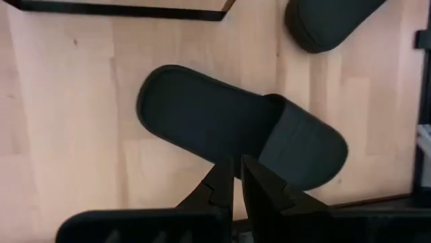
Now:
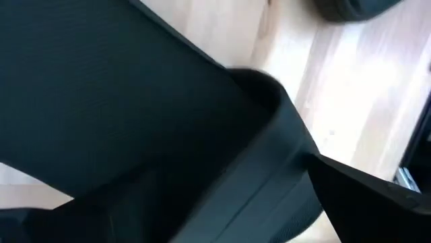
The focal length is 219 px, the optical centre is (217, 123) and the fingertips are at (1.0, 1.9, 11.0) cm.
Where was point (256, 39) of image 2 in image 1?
[276, 74]
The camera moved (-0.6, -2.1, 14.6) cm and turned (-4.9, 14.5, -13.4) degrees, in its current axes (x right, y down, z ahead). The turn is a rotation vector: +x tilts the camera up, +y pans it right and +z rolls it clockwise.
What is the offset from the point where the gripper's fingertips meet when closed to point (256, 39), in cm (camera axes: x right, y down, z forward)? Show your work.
Same point in image 1: (276, 74)
Lens distortion: small
Without the rotation = (276, 74) rotated by (4.9, -14.5, 13.4) degrees = (232, 65)
Disparity in y = 65 − 39 = 26 px
Pixels from centre = 65 − 123 = -58 px
Depth = (focal length × move down − pixels from centre × move ahead) / disparity = (219 × (-2.1) − (-58) × 14.6) / 26 = (-459.9 − (-846.8)) / 26 = 386.9 / 26 = 14.9 cm
Right of the camera = (x − centre x) × depth / focal length = (256 − 217) × 14.9 / 219 = 2.7 cm
Down from the camera = (y − centre y) × depth / focal length = (39 − 123) × 14.9 / 219 = -5.7 cm
Offset = (right, down, depth) − fingertips = (2.7, -5.7, 14.9) − (1.0, 1.9, 11.0) = (1.7, -7.6, 3.9) cm
Between the fingers? no
